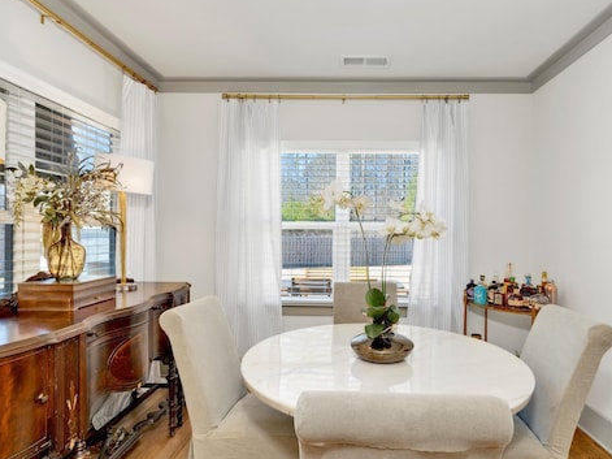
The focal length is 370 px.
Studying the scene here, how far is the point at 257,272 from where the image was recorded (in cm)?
329

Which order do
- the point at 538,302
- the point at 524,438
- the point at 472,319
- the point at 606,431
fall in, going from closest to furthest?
the point at 524,438 < the point at 606,431 < the point at 538,302 < the point at 472,319

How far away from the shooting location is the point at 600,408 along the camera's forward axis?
219 centimetres

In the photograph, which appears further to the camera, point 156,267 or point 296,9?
point 156,267

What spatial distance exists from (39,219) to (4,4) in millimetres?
1115

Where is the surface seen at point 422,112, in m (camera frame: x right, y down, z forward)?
(1.04, -1.03, 3.21)

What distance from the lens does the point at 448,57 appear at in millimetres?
2820

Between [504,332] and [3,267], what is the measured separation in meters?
3.59

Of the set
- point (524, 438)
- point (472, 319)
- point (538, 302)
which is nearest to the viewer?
point (524, 438)

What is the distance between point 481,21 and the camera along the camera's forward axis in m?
2.34

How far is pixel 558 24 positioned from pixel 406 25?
1.00m

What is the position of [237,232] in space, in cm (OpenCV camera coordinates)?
(-59, 3, 332)

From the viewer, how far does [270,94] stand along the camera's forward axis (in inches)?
133

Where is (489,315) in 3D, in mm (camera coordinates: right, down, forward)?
(1649, 771, 3161)

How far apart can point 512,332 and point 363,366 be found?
88.1 inches

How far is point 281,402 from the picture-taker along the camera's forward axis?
1.27 metres

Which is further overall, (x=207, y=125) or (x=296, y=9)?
(x=207, y=125)

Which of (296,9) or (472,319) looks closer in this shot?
(296,9)

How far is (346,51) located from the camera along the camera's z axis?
2.81 meters

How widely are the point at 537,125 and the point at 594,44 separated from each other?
814 mm

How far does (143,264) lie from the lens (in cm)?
315

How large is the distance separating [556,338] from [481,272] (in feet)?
6.06

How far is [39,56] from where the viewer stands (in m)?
2.33
